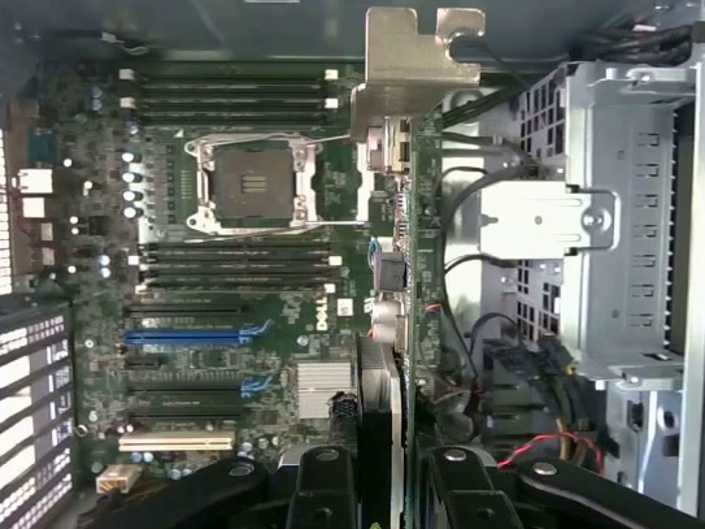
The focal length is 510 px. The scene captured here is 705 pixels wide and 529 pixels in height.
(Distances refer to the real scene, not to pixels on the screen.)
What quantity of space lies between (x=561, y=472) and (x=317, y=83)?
33.7 cm

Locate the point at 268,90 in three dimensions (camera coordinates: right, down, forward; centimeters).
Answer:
(-6.3, -13.0, 38.0)

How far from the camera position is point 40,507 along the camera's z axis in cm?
35.2

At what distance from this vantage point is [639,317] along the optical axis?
32.1cm

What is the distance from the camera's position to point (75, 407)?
401 millimetres

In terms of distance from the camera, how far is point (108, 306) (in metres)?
0.395

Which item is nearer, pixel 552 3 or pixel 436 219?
pixel 552 3

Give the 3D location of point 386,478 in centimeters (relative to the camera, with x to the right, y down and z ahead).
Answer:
(0.9, 5.4, 12.9)

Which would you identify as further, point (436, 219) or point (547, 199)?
point (436, 219)

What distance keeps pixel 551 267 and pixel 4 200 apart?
0.372 m

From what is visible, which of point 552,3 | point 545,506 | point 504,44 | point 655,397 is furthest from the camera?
point 504,44

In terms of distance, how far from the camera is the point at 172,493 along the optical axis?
0.296 ft

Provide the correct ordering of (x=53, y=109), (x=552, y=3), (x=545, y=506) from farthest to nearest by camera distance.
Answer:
(x=53, y=109) → (x=552, y=3) → (x=545, y=506)

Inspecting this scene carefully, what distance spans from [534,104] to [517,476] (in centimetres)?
32.5

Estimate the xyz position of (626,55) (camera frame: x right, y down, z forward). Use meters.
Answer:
(0.159, -0.121, 0.290)

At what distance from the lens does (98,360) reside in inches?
15.68

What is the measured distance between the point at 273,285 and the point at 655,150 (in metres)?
0.276

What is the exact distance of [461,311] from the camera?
0.411 meters

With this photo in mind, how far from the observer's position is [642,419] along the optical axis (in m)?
0.312

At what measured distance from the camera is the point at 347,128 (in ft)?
1.265

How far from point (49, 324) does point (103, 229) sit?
7.8 centimetres

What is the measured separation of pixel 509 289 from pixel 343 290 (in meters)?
0.134
